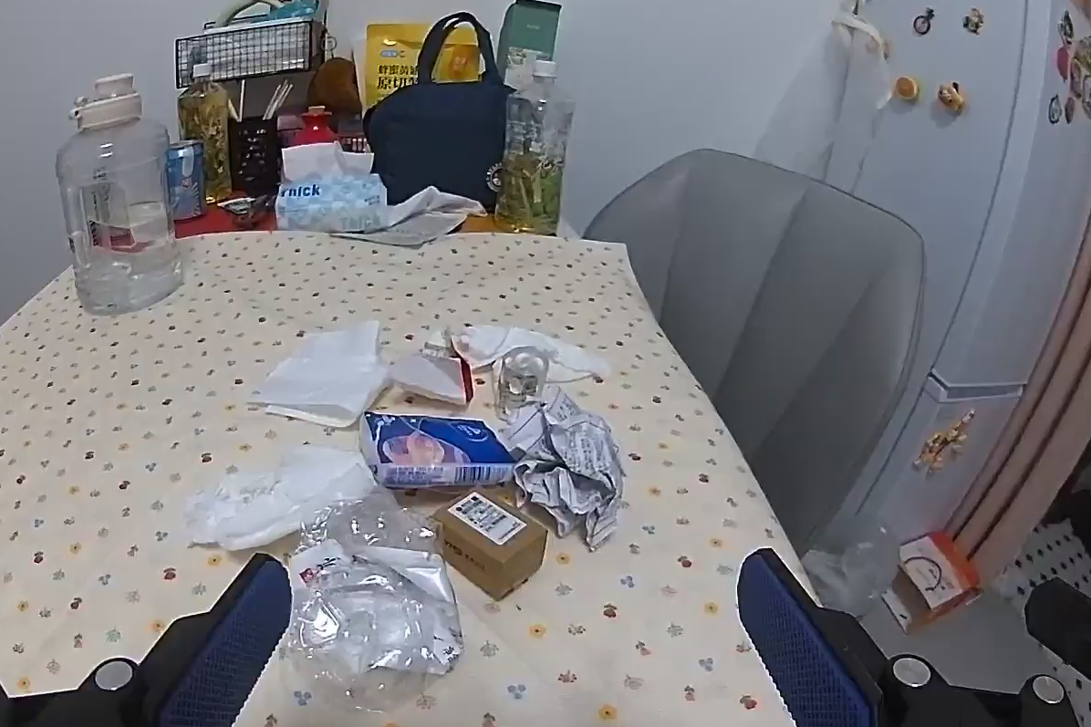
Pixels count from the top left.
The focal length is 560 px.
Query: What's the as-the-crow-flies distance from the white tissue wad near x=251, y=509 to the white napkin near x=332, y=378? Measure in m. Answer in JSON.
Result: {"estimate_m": 0.134}
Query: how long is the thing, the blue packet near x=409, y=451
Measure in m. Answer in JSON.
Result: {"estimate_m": 0.076}
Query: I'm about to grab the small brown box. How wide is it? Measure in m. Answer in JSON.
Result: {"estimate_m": 0.052}
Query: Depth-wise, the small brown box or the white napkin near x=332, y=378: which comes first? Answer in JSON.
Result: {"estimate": "small brown box"}
